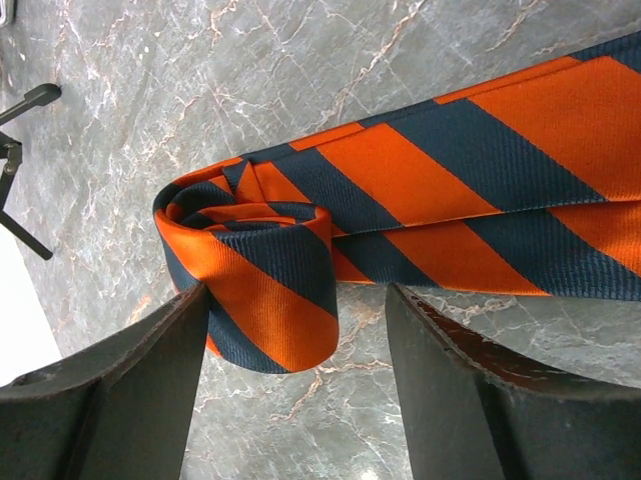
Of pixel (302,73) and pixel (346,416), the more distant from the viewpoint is pixel (346,416).
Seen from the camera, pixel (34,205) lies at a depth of 0.406 m.
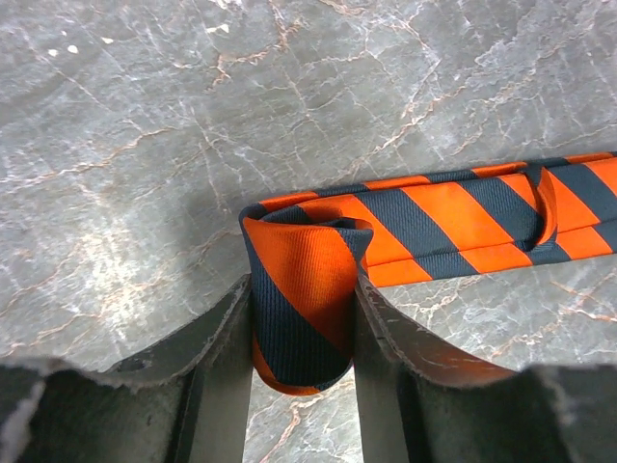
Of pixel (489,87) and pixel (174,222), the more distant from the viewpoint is pixel (489,87).
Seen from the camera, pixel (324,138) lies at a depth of 0.193 m.
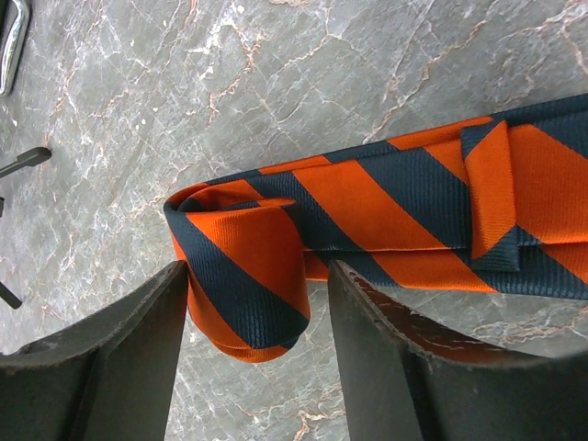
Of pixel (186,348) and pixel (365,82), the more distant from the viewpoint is pixel (186,348).
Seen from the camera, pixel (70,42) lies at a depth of 0.257 m.
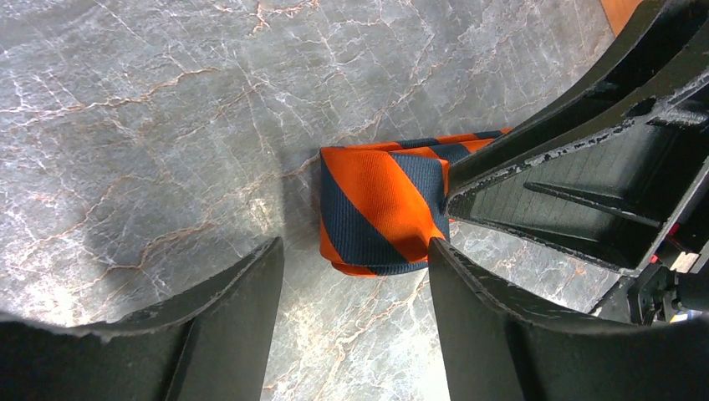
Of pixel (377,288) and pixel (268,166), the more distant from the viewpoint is pixel (377,288).
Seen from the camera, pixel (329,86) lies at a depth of 0.178 m.
